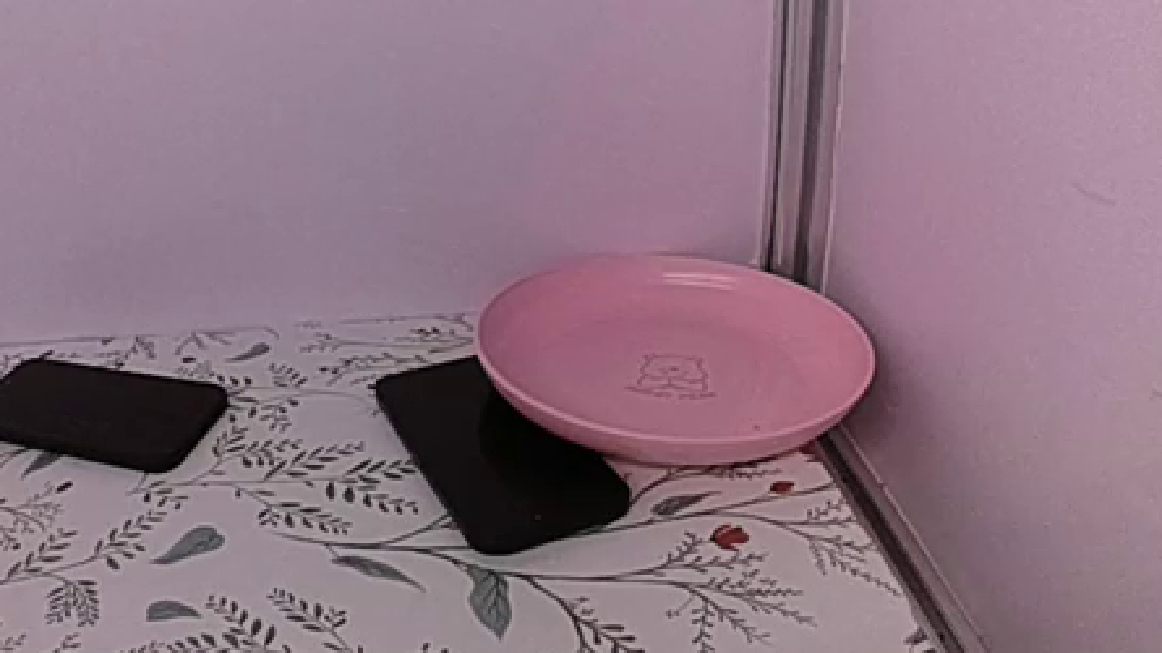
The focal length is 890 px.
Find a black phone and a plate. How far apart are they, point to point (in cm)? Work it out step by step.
Black phone: pixel (61, 406), depth: about 41.4 cm
Plate: pixel (648, 359), depth: about 45.8 cm
Difference across the image: about 30.9 cm
Depth difference = 45.8 - 41.4 = 4.4 cm
Distance = sqrt(difference across the image^2 + depth difference^2) = sqrt(30.9^2 + 4.4^2) = 31.2 cm
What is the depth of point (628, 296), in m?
0.501
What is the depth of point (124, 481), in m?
0.375
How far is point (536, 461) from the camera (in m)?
0.381
